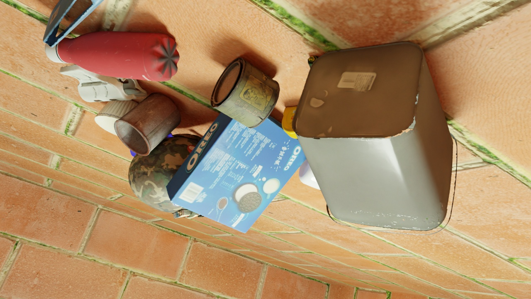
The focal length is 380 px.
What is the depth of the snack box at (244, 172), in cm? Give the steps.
Edges: (274, 119), (198, 215)
Actual size parallel to the image plane ≈ 24.3 cm
Size in pixels = √((274 − 198)² + (215 − 119)²) = 122 px
Depth = focal length × actual size ÷ size in pixels = 380 × 24.3 ÷ 122 = 75.7 cm
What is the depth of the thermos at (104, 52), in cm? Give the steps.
Edges: (45, 52), (179, 58)
Actual size parallel to the image plane ≈ 22.0 cm
Size in pixels = √((179 − 45)² + (58 − 52)²) = 134 px
Depth = focal length × actual size ÷ size in pixels = 380 × 22.0 ÷ 134 = 62.4 cm
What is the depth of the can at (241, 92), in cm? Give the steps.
Edges: (219, 78), (272, 110)
Actual size parallel to the image plane ≈ 10.0 cm
Size in pixels = √((272 − 219)² + (110 − 78)²) = 62 px
Depth = focal length × actual size ÷ size in pixels = 380 × 10.0 ÷ 62 = 61.3 cm
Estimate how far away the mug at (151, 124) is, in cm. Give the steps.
Edges: (124, 145), (171, 100)
Actual size parallel to the image plane ≈ 13.5 cm
Size in pixels = √((171 − 124)² + (145 − 100)²) = 65 px
Depth = focal length × actual size ÷ size in pixels = 380 × 13.5 ÷ 65 = 78.9 cm
